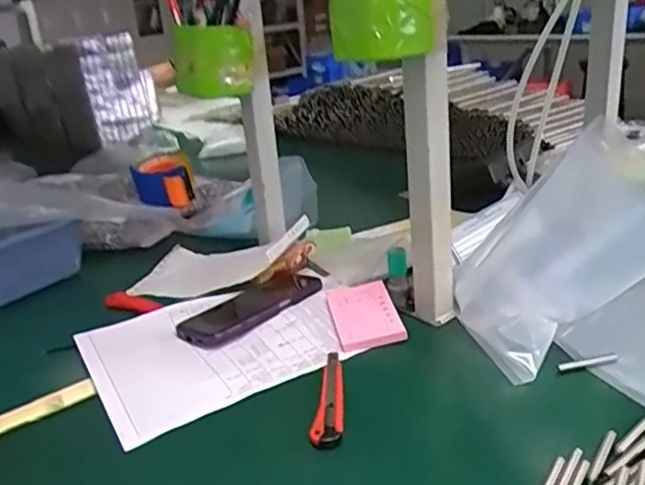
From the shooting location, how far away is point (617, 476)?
439 mm

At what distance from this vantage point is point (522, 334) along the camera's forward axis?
0.588 m

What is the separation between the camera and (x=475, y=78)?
1453mm

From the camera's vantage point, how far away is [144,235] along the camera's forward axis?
1.015 metres

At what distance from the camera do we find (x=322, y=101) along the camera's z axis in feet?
5.292

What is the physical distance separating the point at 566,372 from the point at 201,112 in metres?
1.999

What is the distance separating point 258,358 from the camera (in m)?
0.625

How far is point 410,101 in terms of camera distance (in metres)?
0.589

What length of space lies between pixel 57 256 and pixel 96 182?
0.514m

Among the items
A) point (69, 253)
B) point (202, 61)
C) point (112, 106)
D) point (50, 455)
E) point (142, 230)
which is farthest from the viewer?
point (112, 106)

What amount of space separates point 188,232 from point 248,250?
0.165 meters

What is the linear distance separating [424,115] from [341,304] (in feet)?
0.761

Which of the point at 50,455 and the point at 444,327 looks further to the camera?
the point at 444,327

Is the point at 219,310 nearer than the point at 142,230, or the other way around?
the point at 219,310

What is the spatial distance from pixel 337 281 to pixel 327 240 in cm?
8.1

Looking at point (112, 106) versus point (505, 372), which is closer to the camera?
point (505, 372)

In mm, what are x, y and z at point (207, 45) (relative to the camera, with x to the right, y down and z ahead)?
(-140, -240, 763)

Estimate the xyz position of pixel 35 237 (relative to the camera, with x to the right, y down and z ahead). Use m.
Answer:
(-0.372, -0.006, 0.810)

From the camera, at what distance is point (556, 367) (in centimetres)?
57.8

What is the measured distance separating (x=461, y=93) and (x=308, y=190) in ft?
1.951

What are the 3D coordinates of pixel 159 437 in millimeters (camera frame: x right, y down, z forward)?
(-139, 167, 536)

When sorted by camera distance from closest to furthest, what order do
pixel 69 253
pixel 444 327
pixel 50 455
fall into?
pixel 50 455
pixel 444 327
pixel 69 253

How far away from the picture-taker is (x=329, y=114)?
1.634m
